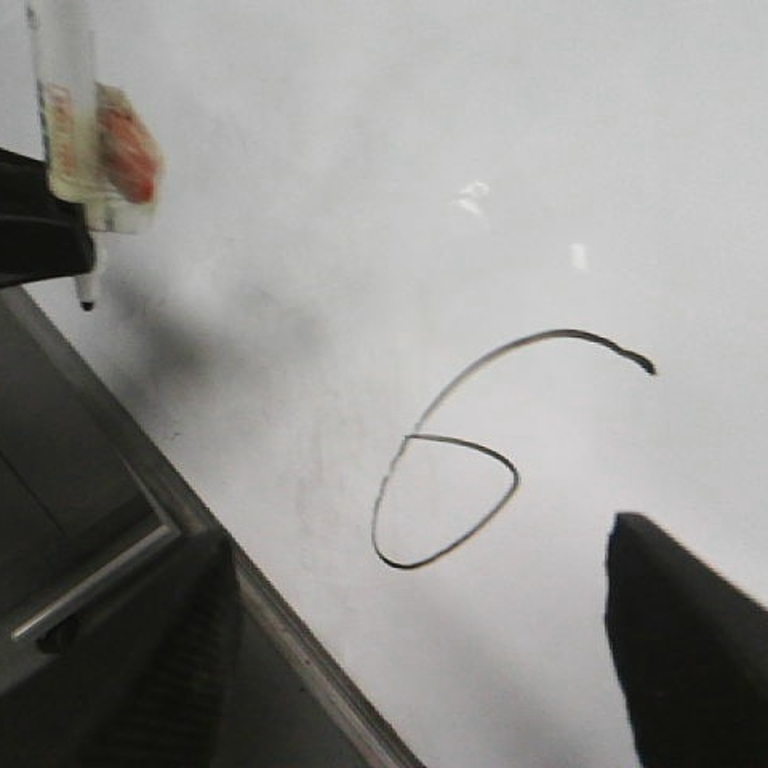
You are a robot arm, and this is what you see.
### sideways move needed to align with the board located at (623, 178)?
Probably 6.8 centimetres to the right.

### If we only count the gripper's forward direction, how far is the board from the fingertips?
Around 16.4 centimetres forward.

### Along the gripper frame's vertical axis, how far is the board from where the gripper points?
Estimate: 3.8 centimetres up.

